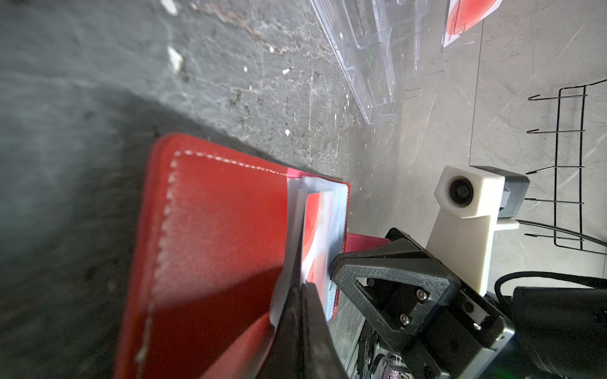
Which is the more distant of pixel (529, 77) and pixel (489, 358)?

pixel (529, 77)

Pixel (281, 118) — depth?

98 mm

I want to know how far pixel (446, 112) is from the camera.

606 mm

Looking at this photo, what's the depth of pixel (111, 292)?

47 mm

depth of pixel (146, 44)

49 mm

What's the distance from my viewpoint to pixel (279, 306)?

94 mm

